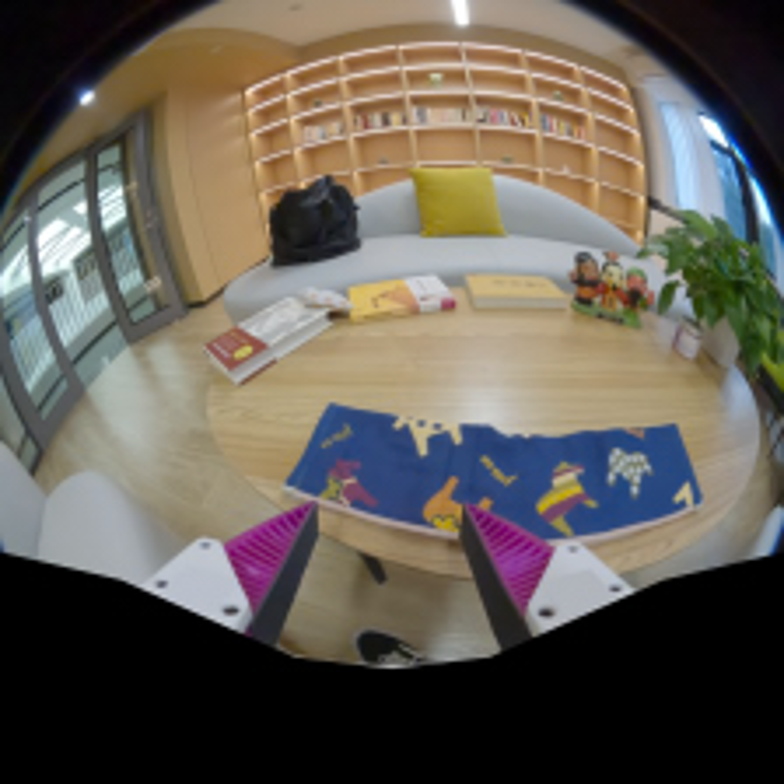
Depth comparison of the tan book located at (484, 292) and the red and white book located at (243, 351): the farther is the tan book.
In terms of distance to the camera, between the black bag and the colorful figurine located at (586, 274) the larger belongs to the black bag.
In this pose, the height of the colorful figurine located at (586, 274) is 11.6 centimetres.
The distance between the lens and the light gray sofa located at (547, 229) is 125.2 centimetres.
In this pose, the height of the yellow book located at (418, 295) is 2.5 centimetres.
